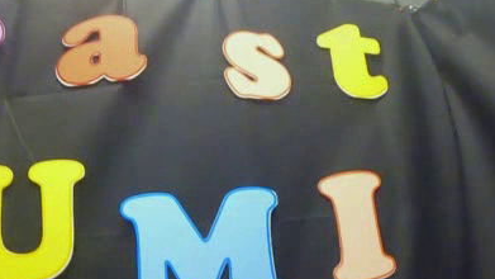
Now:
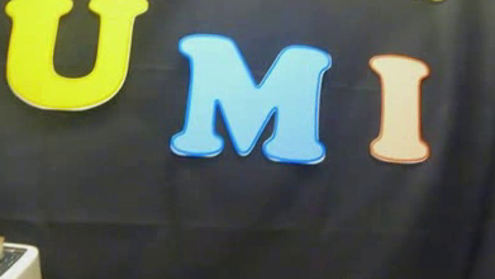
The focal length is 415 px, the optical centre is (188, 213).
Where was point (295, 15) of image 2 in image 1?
[233, 153]
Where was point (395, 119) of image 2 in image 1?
[354, 241]
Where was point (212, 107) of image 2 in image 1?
[162, 268]
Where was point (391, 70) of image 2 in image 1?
[341, 190]
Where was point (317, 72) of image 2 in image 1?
[264, 213]
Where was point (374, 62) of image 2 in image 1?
[322, 186]
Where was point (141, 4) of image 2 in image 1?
[77, 170]
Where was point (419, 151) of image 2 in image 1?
[385, 266]
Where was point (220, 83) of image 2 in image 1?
[167, 242]
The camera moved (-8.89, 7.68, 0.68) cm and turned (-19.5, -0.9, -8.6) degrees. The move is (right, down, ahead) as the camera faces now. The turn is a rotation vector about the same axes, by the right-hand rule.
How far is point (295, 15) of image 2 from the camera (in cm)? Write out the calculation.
Match in image 1: (233, 153)
Lens distortion: too large to triangulate
Estimated depth: about 86.2 cm
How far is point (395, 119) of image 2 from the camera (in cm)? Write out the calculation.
Match in image 1: (354, 241)
Lens distortion: too large to triangulate
Estimated depth: about 92.0 cm
